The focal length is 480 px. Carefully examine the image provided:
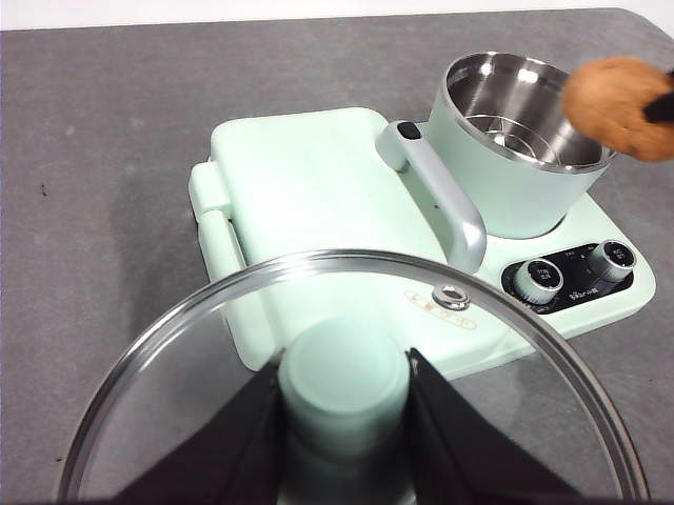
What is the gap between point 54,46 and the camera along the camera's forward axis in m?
0.566

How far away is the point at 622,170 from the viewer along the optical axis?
616 mm

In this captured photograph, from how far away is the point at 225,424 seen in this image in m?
0.086

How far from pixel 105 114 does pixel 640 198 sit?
2.052 feet

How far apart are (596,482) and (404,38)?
2.300 ft

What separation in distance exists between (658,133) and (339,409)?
0.293 meters

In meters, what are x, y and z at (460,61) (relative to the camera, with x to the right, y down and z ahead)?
(0.103, -0.171, 0.427)

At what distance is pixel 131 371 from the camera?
6.26 inches

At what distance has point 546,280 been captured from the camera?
37.5 cm

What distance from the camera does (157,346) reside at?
0.166 meters

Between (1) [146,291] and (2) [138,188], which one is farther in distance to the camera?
(2) [138,188]

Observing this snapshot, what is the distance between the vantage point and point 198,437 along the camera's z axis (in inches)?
3.24

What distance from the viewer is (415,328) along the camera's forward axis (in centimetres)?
19.1

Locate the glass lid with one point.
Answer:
(348, 368)

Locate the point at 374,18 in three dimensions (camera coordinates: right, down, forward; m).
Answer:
(0.045, -0.364, 0.743)

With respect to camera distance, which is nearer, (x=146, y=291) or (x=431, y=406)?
(x=431, y=406)

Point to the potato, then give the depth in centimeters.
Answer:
(621,105), 30.3 centimeters

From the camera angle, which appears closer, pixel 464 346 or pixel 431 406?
pixel 431 406

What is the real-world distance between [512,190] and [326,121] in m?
0.173
